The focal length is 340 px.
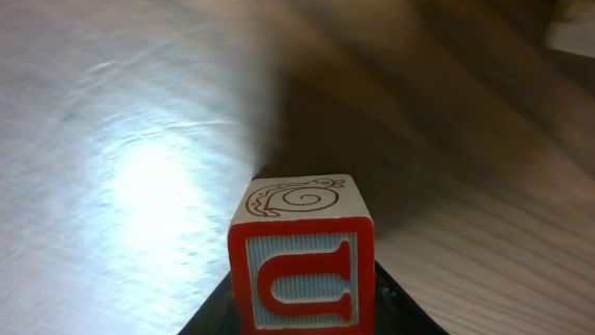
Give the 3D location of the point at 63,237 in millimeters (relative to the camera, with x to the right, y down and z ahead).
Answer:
(-71, 21, 102)

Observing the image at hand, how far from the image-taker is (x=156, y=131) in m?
0.09

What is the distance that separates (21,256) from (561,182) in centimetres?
16.7

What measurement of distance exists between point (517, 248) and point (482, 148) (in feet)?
0.13

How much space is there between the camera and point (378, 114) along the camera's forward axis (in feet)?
0.30

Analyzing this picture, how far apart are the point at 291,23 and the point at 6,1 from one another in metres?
0.07

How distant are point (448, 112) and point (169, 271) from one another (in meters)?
0.10

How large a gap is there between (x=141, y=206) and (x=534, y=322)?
142 mm

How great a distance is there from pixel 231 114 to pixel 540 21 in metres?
0.08

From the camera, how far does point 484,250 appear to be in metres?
0.11

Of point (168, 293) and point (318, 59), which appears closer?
point (318, 59)

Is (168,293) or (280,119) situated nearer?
(280,119)

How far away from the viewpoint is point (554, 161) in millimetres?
99

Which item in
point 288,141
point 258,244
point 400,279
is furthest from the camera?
point 400,279

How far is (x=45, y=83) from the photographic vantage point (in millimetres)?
85

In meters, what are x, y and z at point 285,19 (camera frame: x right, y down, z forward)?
(-0.003, -0.035, 0.081)

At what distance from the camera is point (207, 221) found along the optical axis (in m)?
0.10

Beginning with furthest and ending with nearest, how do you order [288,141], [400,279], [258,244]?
[400,279] > [288,141] > [258,244]

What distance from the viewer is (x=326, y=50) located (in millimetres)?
84

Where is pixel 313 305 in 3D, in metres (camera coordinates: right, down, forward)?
(0.003, 0.030, 0.074)

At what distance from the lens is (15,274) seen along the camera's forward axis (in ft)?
0.35

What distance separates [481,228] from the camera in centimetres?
10.7

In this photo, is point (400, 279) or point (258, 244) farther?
point (400, 279)
